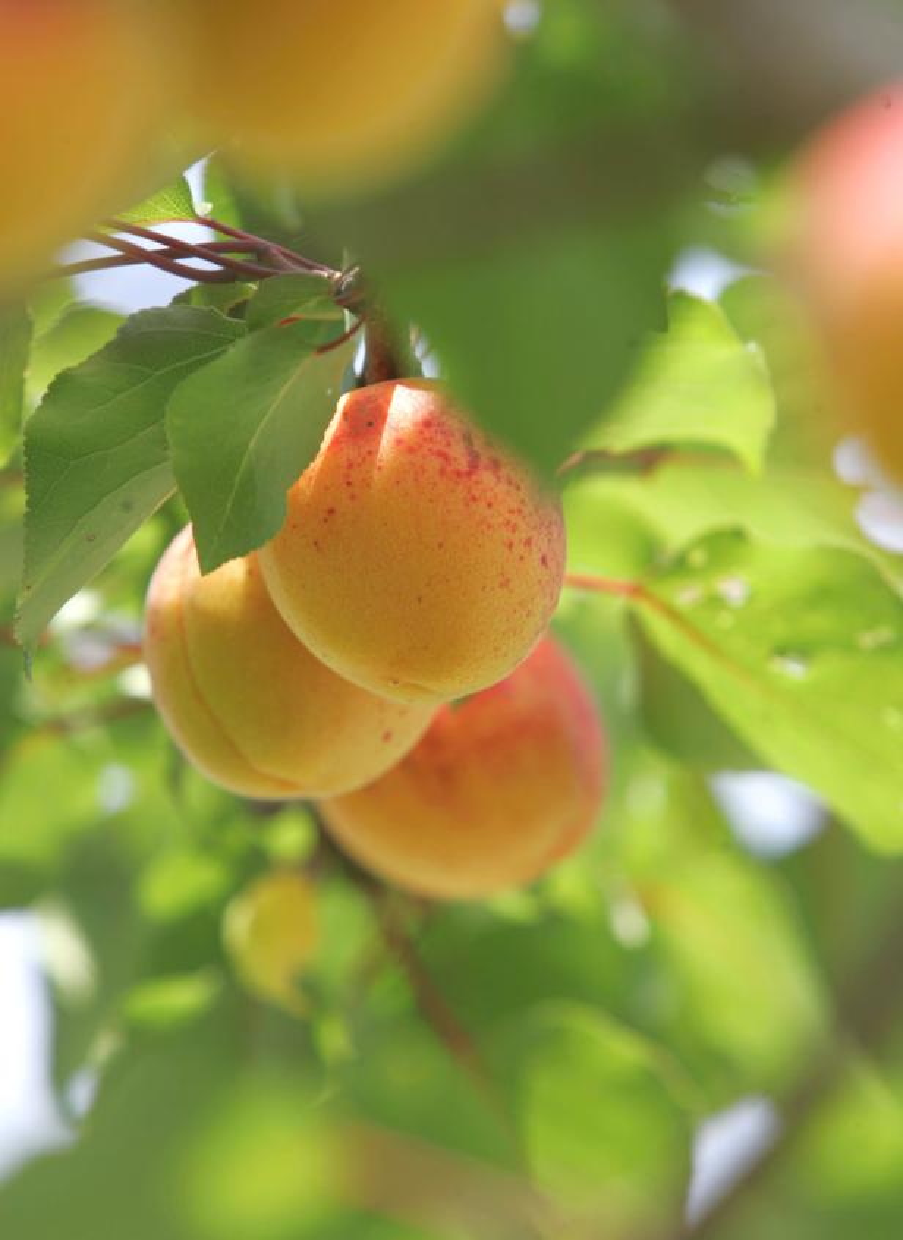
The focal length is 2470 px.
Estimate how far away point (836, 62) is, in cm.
19.3
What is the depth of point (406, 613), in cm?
33.8
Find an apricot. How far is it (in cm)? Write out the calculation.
Pixel: (415, 550)
Opposite edges: (362, 389), (462, 694)
Apparent span = √((462 - 362)² + (694 - 389)²) = 321 px
Physical span ≈ 4.4 cm
Depth = focal length · physical span / apparent span = 2470 · 4.4 / 321 = 33.9 cm
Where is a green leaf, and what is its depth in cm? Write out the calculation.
Pixel: (104, 453)
Opposite edges: (16, 632), (178, 307)
Apparent span = √((178 - 16)² + (632 - 307)²) = 363 px
Physical span ≈ 5.2 cm
Depth = focal length · physical span / apparent span = 2470 · 5.2 / 363 = 35.4 cm
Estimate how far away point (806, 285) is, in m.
0.221
